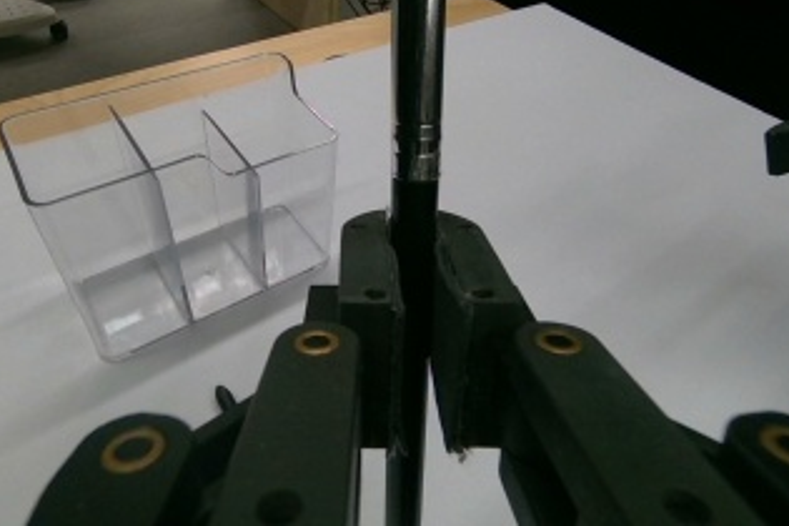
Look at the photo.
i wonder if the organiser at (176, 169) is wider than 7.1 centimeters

Yes.

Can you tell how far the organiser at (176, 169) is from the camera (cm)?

20.6 centimeters.

